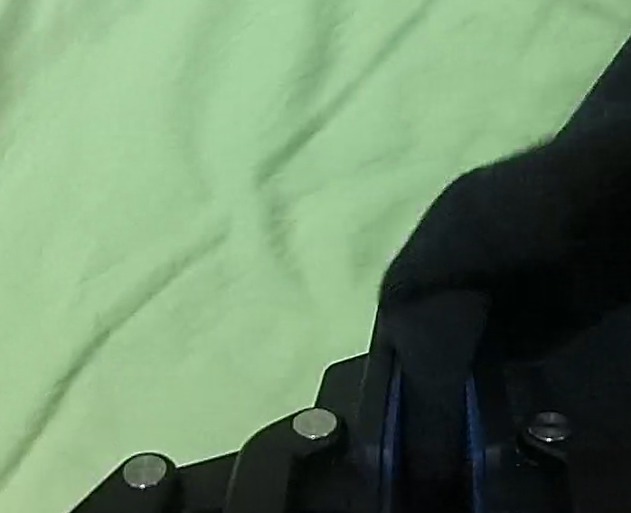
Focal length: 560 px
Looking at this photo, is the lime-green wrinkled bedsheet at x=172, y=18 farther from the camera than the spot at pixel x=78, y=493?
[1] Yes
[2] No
1
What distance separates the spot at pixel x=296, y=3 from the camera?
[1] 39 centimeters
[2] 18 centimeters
2
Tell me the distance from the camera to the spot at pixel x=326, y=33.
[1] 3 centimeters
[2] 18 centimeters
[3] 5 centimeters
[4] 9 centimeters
2
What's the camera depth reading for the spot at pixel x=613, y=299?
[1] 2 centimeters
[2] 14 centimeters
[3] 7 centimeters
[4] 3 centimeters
2
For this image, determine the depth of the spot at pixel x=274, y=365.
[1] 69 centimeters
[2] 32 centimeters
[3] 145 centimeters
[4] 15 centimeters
4
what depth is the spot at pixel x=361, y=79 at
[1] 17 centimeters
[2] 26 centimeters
1
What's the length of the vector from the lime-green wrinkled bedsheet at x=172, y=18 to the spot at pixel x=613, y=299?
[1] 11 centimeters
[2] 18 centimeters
2
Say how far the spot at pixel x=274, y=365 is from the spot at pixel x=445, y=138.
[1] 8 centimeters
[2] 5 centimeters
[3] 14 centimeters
1
